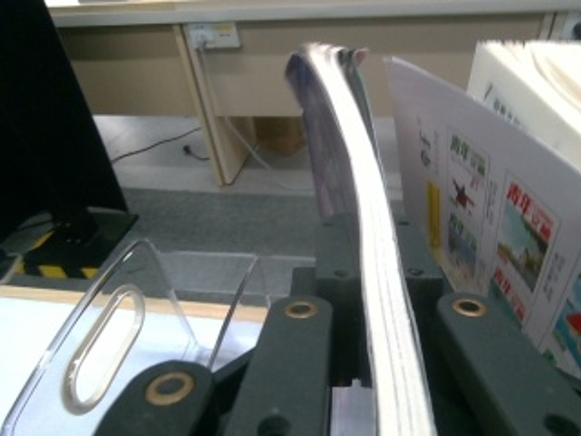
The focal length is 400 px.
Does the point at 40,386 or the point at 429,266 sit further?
the point at 40,386

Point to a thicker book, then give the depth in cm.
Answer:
[580, 182], 8.2 cm

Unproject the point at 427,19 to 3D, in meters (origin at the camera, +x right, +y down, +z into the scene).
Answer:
(0.422, -0.612, 1.176)

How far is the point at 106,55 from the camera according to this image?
153.4 cm

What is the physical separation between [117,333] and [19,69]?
113.8cm

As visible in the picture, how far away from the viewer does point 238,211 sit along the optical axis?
64.21 inches

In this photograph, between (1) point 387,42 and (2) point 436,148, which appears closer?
(2) point 436,148

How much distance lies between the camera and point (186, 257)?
11.71 inches

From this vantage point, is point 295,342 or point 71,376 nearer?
point 295,342

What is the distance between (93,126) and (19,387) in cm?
114.9

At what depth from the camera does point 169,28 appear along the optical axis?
55.17 inches

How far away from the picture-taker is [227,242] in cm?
148.6

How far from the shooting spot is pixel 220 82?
59.28 inches

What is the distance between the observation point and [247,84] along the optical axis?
1481 mm

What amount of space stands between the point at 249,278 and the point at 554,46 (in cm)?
22.7

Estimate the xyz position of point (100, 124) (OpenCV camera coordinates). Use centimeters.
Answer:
(-111.5, -55.4, 243.9)

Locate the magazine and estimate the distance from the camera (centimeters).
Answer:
(378,273), 7.6 centimeters

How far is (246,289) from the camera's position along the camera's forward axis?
0.990ft

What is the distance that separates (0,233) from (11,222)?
0.164 feet
